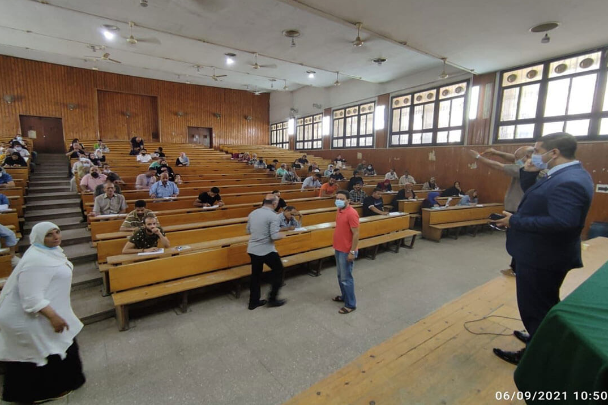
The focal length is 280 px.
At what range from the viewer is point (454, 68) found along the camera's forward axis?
9.31 metres

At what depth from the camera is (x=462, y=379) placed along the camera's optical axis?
1.82 metres

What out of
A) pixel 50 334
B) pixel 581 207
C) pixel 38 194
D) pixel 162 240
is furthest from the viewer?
pixel 38 194

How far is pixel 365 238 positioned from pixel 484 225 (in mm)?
4428

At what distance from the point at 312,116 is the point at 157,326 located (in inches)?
556

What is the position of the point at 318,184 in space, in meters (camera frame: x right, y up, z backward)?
(0.42, 0.56, -8.30)

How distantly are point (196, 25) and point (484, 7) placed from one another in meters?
6.24

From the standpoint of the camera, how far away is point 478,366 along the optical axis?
1.94 metres

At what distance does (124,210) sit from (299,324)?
144 inches

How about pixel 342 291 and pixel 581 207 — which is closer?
pixel 581 207

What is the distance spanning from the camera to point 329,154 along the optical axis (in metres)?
14.5

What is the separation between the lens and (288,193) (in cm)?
738

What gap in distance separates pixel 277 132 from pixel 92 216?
587 inches

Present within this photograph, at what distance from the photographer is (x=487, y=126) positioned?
347 inches

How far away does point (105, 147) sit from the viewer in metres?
10.6

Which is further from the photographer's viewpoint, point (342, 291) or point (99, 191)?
point (99, 191)

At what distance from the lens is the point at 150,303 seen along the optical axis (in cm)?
340

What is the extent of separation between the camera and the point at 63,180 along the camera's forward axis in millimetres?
7649

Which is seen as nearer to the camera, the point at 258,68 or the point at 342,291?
the point at 342,291

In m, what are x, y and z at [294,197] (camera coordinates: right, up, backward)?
(-0.26, 0.16, -7.56)

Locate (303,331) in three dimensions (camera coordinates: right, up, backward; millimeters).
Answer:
(-13, -1353, -2981)

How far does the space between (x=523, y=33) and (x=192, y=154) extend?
38.0ft

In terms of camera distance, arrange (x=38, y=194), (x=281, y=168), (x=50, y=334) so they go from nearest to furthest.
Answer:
(x=50, y=334)
(x=38, y=194)
(x=281, y=168)
